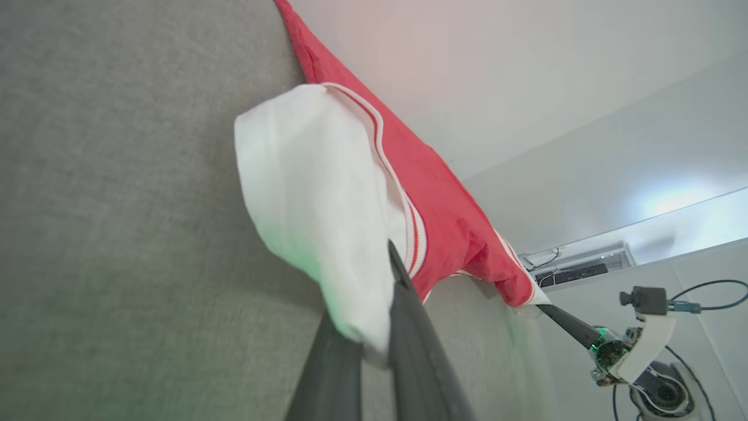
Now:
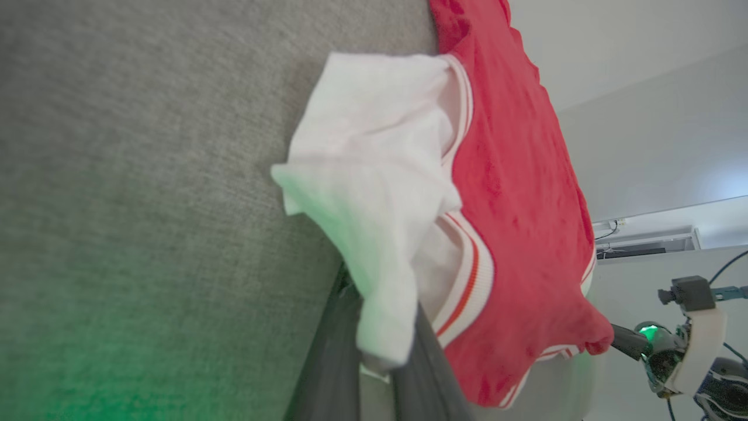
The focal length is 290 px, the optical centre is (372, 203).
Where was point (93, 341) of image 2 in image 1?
out of view
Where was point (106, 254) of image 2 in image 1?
out of view
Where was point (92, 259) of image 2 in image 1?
out of view
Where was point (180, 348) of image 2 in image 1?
out of view
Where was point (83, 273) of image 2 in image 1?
out of view
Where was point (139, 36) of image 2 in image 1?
out of view
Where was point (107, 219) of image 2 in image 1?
out of view
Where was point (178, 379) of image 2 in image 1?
out of view
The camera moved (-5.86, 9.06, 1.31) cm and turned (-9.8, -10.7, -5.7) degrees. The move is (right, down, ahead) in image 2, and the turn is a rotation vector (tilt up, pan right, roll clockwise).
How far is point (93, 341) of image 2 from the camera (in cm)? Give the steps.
Match in image 1: out of view, so can't triangulate
Depth ≈ 6.5 cm
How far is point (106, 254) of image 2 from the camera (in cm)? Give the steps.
Match in image 1: out of view, so can't triangulate
Depth ≈ 6.8 cm
